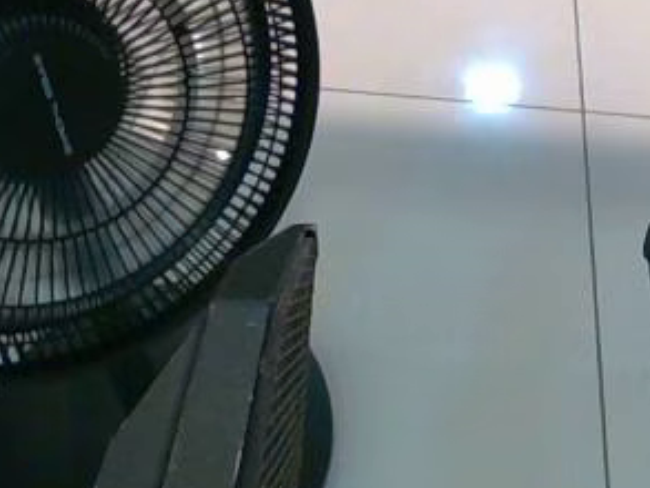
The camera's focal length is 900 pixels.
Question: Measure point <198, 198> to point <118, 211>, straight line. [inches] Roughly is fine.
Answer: Roughly 2 in.

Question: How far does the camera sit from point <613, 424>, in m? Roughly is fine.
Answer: Roughly 0.83 m.

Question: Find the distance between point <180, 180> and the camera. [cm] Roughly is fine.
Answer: Roughly 55 cm.

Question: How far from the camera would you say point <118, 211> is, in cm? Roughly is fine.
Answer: Roughly 54 cm.

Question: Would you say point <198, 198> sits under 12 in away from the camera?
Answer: Nope.

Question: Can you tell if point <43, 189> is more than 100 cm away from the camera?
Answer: Nope.

